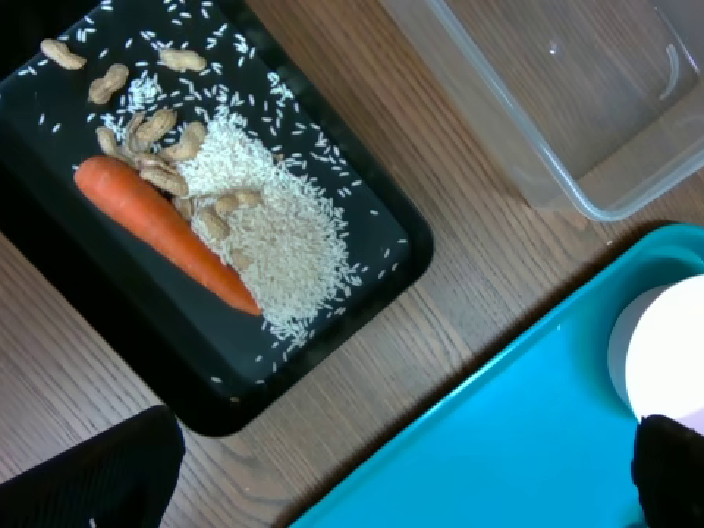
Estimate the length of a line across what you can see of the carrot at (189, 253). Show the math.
Real span ≈ 13.3 cm
Edge pixels: (86, 162), (257, 314)
Apparent span = √((257 - 86)² + (314 - 162)²) = 229 px
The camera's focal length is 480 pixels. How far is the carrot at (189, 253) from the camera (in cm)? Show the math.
Distance from the camera = focal length × real span / apparent span = 480 × 13.3 / 229 = 27.9 cm
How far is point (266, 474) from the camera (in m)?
0.324
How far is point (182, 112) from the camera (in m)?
0.302
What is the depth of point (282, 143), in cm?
31.0
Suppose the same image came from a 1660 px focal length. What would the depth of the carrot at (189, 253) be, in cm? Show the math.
Distance from the camera = focal length × real span / apparent span = 1660 × 13.3 / 229 = 96.4 cm
